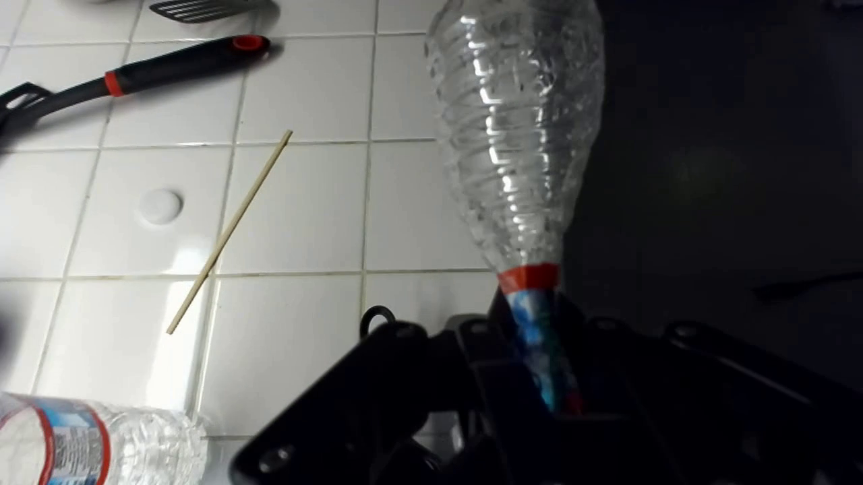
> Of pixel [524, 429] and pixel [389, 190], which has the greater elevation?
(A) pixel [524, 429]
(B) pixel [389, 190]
A
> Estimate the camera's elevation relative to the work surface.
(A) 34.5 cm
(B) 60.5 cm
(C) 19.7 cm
A
